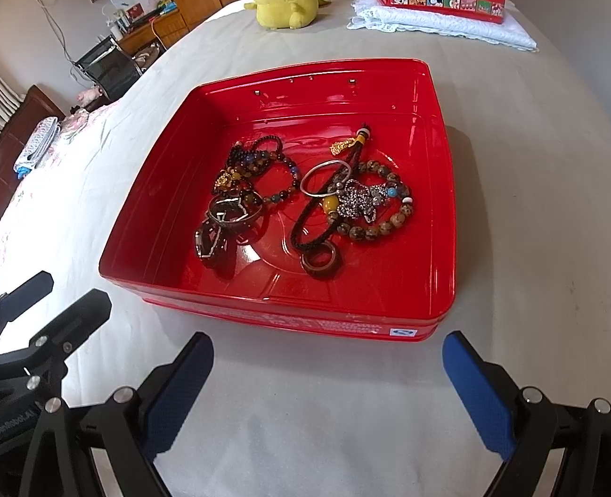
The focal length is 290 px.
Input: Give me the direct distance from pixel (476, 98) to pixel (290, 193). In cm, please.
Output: 25.0 cm
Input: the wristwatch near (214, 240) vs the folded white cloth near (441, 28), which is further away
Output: the folded white cloth
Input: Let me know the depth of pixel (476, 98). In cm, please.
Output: 26.4 cm
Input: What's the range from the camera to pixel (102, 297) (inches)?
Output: 4.9 in
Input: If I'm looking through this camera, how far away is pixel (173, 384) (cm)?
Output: 7.5 cm
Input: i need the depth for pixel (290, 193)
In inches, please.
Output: 9.9 in
